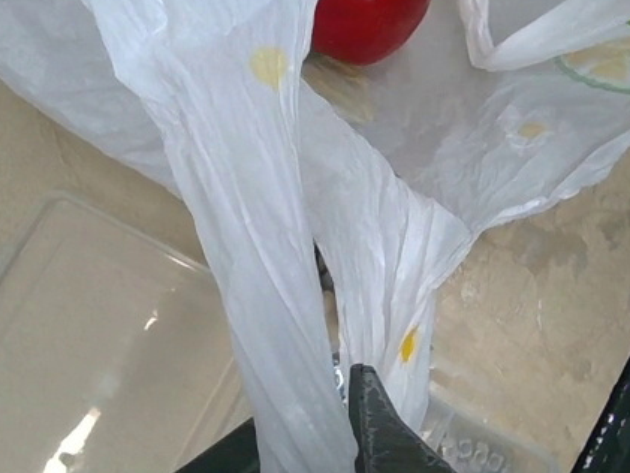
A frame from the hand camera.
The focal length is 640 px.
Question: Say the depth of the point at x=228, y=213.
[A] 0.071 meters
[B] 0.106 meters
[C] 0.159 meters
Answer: B

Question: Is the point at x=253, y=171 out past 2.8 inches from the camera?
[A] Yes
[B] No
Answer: A

